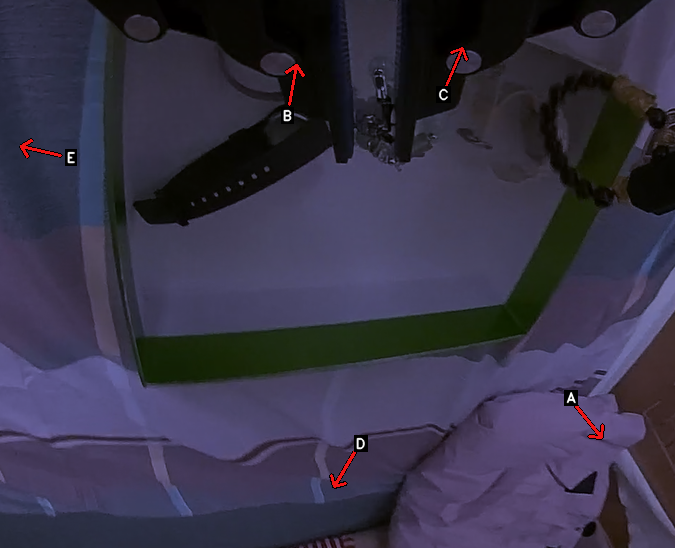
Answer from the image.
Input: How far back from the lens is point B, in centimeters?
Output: 7.7 cm
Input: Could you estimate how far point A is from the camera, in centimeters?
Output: 52.6 cm
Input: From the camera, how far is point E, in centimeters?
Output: 17.5 cm
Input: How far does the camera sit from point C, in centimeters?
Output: 6.9 cm
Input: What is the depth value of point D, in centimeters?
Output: 57.7 cm
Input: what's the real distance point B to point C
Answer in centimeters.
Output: 3.1 cm
